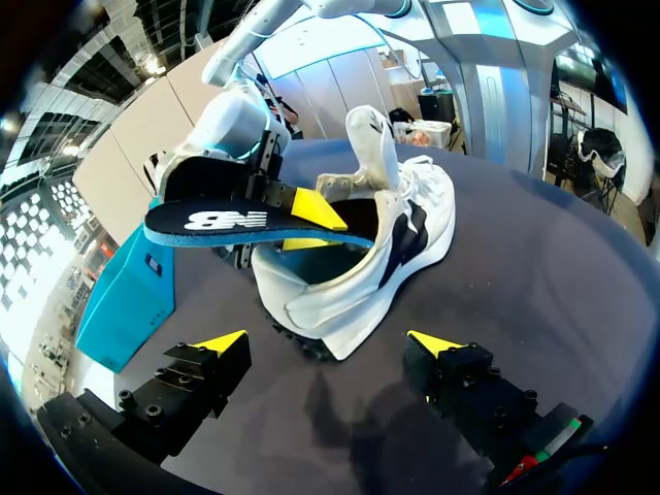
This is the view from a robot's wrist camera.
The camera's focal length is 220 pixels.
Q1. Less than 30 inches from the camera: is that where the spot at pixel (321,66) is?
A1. no

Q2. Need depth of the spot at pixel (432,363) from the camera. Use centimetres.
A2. Depth: 7.1 centimetres.

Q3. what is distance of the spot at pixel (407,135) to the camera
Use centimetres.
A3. Estimated at 200.4 centimetres.

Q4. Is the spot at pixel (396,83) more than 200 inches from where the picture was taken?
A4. no

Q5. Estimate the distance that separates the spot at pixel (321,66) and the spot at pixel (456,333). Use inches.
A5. That's roughly 104.1 inches.

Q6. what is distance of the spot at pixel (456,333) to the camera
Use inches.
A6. I'd say 6.6 inches.

